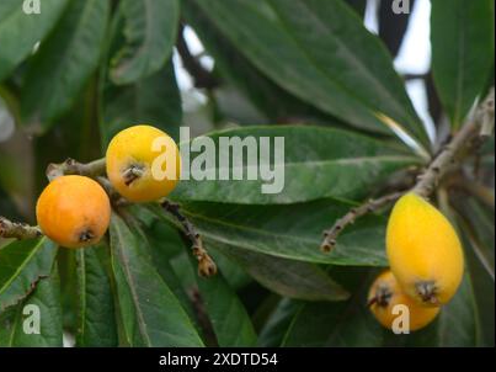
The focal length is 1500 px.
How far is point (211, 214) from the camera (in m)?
0.730
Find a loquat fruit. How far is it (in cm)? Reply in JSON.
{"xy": [424, 251], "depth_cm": 65.8}
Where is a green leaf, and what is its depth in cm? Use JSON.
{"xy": [294, 170], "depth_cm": 74.8}
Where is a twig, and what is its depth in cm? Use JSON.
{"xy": [355, 216], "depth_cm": 72.4}
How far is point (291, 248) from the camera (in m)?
0.728
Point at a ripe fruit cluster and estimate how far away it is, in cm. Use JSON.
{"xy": [126, 174], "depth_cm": 63.4}
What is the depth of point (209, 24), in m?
0.940
